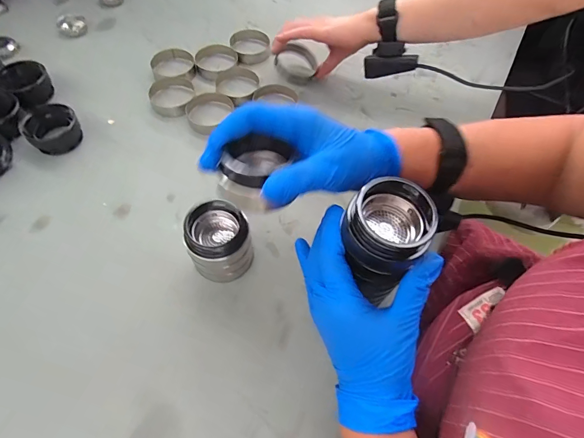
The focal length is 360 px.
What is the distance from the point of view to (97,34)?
598 mm

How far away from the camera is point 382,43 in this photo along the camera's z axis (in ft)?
1.59

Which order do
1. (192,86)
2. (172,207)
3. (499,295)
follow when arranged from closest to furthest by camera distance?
(499,295) → (172,207) → (192,86)

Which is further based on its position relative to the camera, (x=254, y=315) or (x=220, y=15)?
(x=220, y=15)

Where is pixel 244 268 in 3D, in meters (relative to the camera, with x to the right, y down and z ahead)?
(-0.051, 0.054, 0.384)

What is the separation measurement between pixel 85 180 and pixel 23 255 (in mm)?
109

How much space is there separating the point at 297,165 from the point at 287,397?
0.21 m

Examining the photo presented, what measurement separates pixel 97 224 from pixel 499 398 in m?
0.41

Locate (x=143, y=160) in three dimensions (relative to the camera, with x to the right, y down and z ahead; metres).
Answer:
(-0.194, -0.076, 0.469)

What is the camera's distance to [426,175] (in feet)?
1.03

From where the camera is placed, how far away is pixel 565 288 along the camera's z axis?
22.8 cm

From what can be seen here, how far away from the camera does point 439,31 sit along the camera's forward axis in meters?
0.47

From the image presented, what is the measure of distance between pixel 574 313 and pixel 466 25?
40.3 centimetres

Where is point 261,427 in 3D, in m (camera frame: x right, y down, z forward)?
(-0.026, 0.182, 0.312)

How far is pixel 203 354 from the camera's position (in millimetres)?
348

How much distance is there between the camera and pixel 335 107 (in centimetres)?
53.9

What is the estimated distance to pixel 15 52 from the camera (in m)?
0.56

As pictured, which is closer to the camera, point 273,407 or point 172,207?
point 273,407

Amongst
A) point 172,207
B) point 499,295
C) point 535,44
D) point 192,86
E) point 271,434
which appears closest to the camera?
point 271,434

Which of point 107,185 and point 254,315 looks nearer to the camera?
point 254,315

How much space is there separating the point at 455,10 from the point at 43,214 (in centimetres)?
56.5

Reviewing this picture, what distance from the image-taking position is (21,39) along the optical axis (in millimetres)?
580

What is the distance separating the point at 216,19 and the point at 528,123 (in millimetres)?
538
